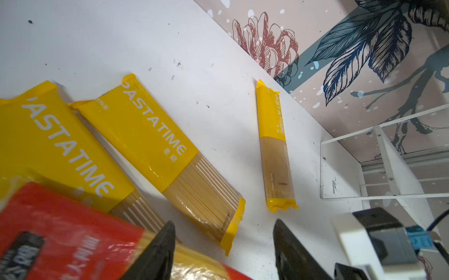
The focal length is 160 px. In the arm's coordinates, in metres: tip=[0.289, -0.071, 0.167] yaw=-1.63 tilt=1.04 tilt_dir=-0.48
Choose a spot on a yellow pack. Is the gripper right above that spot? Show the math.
Yellow pack: pixel (279, 194)
Spot straight below the gripper: (160, 221)
Gap right in the image ≈ 0.236 m
Gap up in the image ≈ 0.044 m
Image right, in the arm's axes = (cos(yaw), sin(yaw)) = (cos(-1.63), sin(-1.63)) = (-0.059, -0.998)
Image up, in the arm's axes = (-sin(yaw), cos(yaw)) = (0.998, -0.059)
Move = gap right * image right + gap up * image up = 0.236 * (-0.059, -0.998) + 0.044 * (0.998, -0.059) = (0.030, -0.238) m
Goal = tip + move = (0.289, -0.071) + (0.030, -0.238) = (0.319, -0.309) m
Distance to move = sqrt(0.030^2 + (-0.238)^2) = 0.240 m
Lined up (within 0.02 m)? 0.240 >= 0.02, so no
